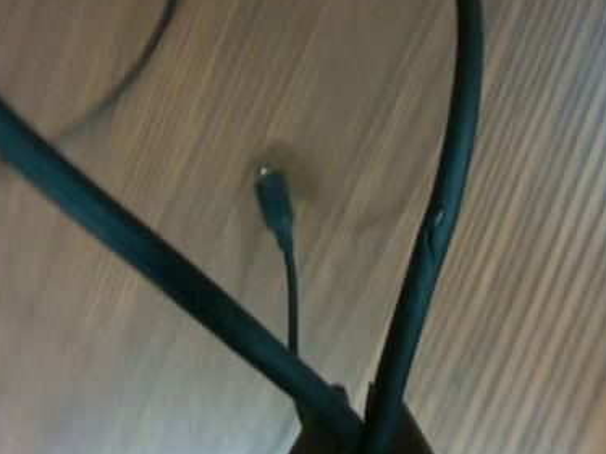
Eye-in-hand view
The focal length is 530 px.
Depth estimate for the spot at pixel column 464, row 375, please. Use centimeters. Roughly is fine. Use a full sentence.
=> The spot at pixel column 464, row 375 has a depth from the camera of 24 cm.
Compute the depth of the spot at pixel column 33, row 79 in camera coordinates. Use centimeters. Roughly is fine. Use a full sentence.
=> The range from the camera to the spot at pixel column 33, row 79 is 28 cm.
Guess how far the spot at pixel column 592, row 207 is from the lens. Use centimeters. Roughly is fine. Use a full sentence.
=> The spot at pixel column 592, row 207 appears at a camera distance of 23 cm.
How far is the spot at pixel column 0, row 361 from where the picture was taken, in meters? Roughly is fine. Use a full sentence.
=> Looking through the camera, the spot at pixel column 0, row 361 is about 0.29 m away.
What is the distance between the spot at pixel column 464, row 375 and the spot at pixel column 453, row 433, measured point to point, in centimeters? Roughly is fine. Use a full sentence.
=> The spot at pixel column 453, row 433 lies at a distance from the spot at pixel column 464, row 375 of about 3 cm.
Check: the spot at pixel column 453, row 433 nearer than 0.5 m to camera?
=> yes
